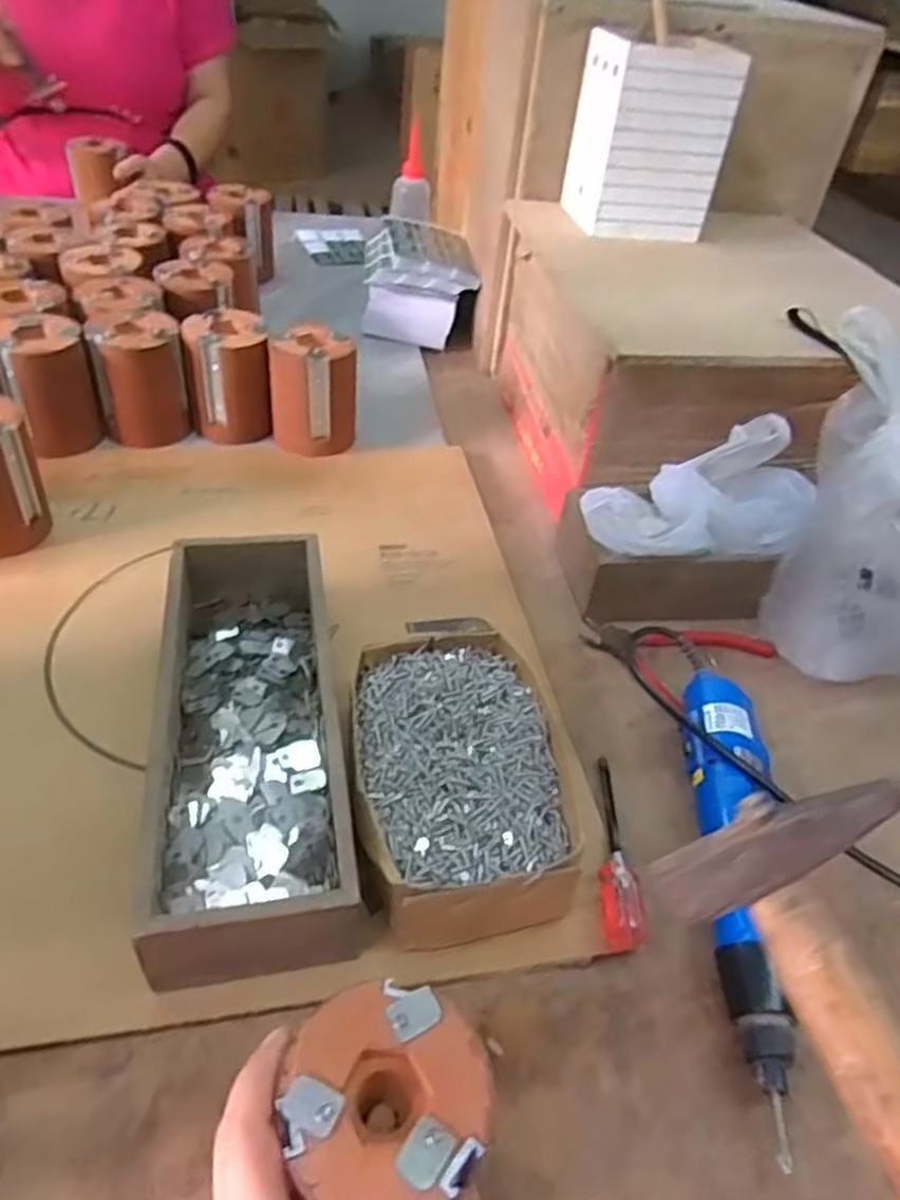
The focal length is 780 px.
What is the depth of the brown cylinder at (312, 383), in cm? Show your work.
Edges: (312, 324), (312, 457)
Physical size ~ 12.6 cm
Size in the image = 457 - 324 = 133 px
Distance = focal length * physical size / size in the image = 780 * 12.6 / 133 = 73.9 cm
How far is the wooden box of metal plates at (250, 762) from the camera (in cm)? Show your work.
Edges: (201, 538), (256, 976)
Physical size ~ 26.8 cm
Size in the image = sqrt((256 - 201)**2 + (976 - 538)**2) = 441 px
Distance = focal length * physical size / size in the image = 780 * 26.8 / 441 = 47.4 cm
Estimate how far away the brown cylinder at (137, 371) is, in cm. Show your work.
Edges: (130, 313), (148, 449)
Physical size ~ 12.7 cm
Size in the image = sqrt((148 - 130)**2 + (449 - 313)**2) = 137 px
Distance = focal length * physical size / size in the image = 780 * 12.7 / 137 = 72.3 cm
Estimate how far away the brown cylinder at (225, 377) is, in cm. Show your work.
Edges: (219, 309), (242, 445)
Physical size ~ 13.0 cm
Size in the image = sqrt((242 - 219)**2 + (445 - 309)**2) = 138 px
Distance = focal length * physical size / size in the image = 780 * 13.0 / 138 = 73.5 cm
